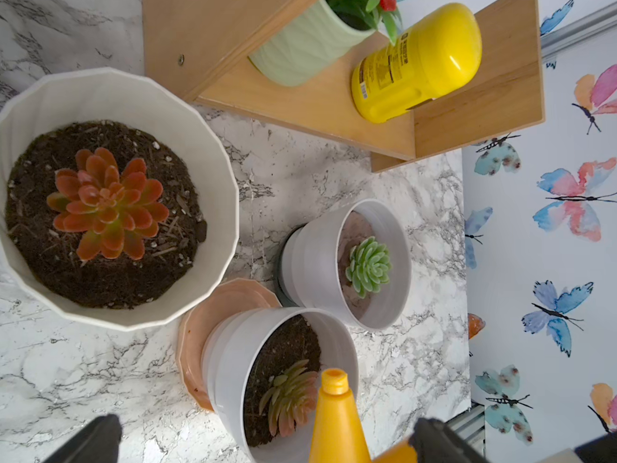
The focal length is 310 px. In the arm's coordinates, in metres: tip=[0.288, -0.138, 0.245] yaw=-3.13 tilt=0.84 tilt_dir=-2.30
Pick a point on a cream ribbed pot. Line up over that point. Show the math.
Cream ribbed pot: pixel (106, 94)
Where the gripper would land: (108, 341)
Gap right in the picture ≈ -0.029 m
Gap up in the picture ≈ 0.153 m
Picture right, in the arm's axes = (cos(yaw), sin(yaw)) = (cos(-3.13), sin(-3.13)) = (-1.000, -0.012)
Picture up, in the arm's axes = (-sin(yaw), cos(yaw)) = (0.012, -1.000)
Move = gap right × picture right + gap up × picture up = -0.029 × (-1.000, -0.012) + 0.153 × (0.012, -1.000) = (0.031, -0.153) m
New position = tip + move = (0.288, -0.138) + (0.031, -0.153) = (0.319, -0.291) m
Distance to move = √(0.031² + (-0.153)²) = 0.156 m
Lined up before the move (within 0.02 m)? 0.156 ≥ 0.02, so no
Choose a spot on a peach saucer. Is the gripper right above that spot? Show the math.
Peach saucer: pixel (197, 325)
Where the gripper would land: (108, 341)
Gap right in the picture ≈ 0.083 m
Gap up in the picture ≈ 0.009 m
Picture right, in the arm's axes = (cos(yaw), sin(yaw)) = (cos(-3.13), sin(-3.13)) = (-1.000, -0.012)
Picture up, in the arm's axes = (-sin(yaw), cos(yaw)) = (0.012, -1.000)
Move = gap right × picture right + gap up × picture up = 0.083 × (-1.000, -0.012) + 0.009 × (0.012, -1.000) = (-0.083, -0.010) m
New position = tip + move = (0.288, -0.138) + (-0.083, -0.010) = (0.205, -0.148) m
Distance to move = √((-0.083)² + (-0.010)²) = 0.084 m
Lined up (within 0.02 m)? 0.084 ≥ 0.02, so no
